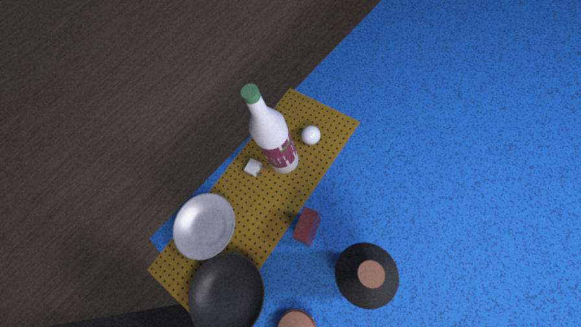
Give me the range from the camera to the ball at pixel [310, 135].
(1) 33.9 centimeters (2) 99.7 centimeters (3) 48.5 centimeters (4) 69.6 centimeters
(4) 69.6 centimeters

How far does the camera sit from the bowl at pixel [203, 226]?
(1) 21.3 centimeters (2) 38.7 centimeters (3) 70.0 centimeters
(3) 70.0 centimeters

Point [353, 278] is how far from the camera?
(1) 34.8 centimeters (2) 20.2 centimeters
(1) 34.8 centimeters

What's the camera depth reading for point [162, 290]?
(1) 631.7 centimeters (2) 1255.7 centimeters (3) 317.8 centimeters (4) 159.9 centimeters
(4) 159.9 centimeters

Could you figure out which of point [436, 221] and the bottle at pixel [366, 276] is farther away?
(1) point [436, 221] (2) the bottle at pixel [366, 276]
(1) point [436, 221]

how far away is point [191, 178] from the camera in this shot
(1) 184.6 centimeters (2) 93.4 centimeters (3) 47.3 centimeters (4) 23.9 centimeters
(1) 184.6 centimeters

